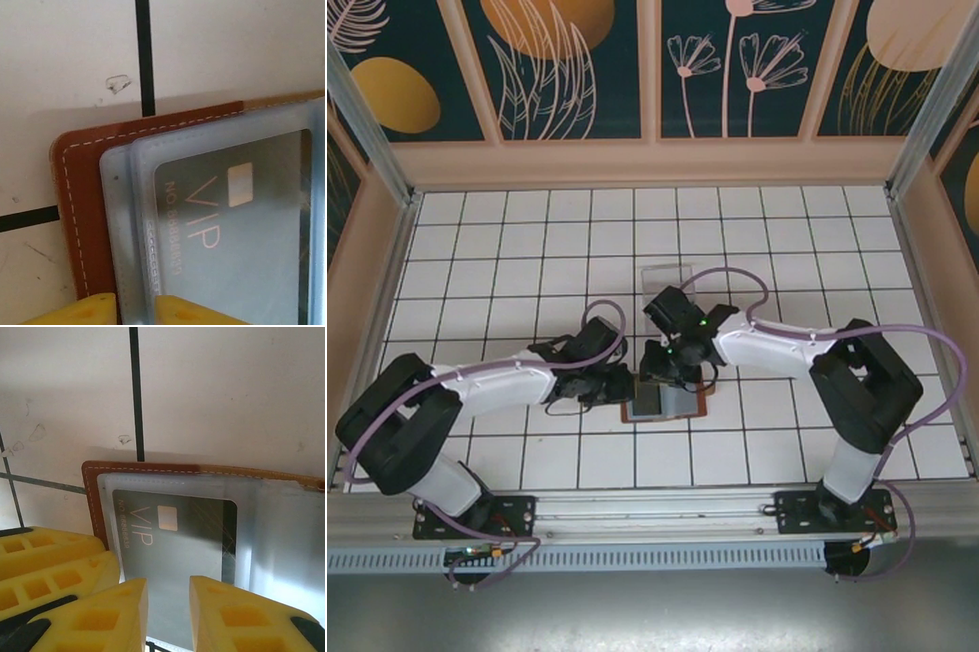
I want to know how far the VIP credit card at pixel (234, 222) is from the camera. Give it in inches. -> Around 4.0 inches.
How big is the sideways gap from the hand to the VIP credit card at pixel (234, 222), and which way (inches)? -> 1.1 inches to the right.
